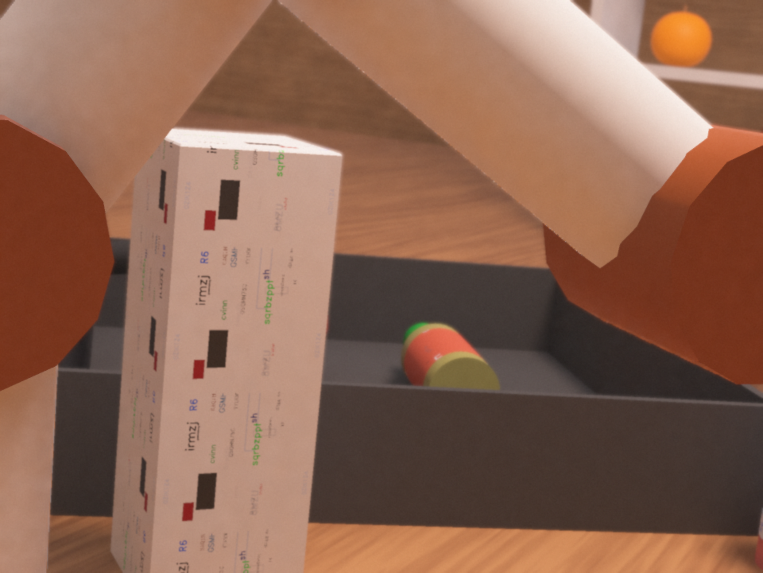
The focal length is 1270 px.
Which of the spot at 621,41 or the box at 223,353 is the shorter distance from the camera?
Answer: The box at 223,353
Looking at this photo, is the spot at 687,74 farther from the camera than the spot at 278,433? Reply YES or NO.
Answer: YES
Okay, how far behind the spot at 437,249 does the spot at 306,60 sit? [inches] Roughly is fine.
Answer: Approximately 73 inches
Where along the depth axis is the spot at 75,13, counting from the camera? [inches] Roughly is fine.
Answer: Approximately 15 inches
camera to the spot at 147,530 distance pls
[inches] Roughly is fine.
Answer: Approximately 21 inches
